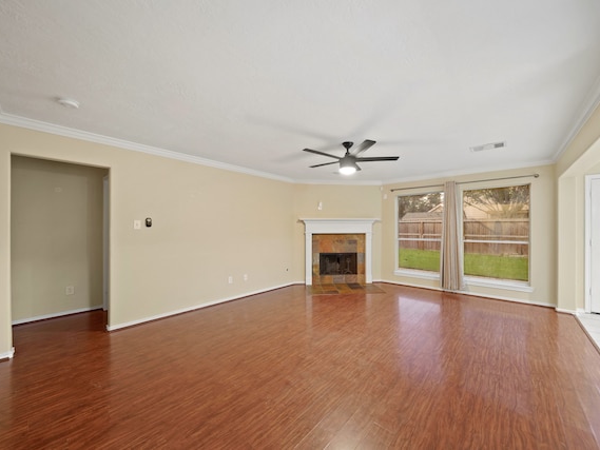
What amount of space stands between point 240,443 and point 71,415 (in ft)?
4.25

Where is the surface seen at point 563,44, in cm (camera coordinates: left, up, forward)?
(-167, 114, 154)

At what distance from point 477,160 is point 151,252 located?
5.35 m

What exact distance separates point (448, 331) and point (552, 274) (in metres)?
2.46

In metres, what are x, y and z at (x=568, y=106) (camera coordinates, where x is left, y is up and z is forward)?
(-2.57, 1.12, 2.33)

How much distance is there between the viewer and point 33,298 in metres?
3.88

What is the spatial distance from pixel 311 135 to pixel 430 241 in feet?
13.1

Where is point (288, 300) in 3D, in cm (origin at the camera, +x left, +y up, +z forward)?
(19, -138, 472)

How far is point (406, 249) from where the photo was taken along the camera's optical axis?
19.6 feet

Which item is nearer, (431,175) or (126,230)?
(126,230)

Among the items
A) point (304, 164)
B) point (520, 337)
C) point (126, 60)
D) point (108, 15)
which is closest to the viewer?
point (108, 15)

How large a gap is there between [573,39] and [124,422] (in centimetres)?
384

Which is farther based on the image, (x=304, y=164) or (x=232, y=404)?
(x=304, y=164)

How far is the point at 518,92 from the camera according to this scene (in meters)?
2.09

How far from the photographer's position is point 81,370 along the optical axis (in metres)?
2.55

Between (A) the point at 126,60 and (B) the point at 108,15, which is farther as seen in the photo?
(A) the point at 126,60

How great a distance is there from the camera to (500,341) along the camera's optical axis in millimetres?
2912

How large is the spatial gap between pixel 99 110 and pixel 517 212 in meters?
6.28

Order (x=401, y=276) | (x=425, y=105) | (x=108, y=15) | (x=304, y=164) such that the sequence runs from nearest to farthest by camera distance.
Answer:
1. (x=108, y=15)
2. (x=425, y=105)
3. (x=304, y=164)
4. (x=401, y=276)

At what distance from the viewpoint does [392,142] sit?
3.40m

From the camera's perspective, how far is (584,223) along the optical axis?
3742 millimetres

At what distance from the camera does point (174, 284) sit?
159 inches

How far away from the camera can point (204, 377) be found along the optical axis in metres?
2.38
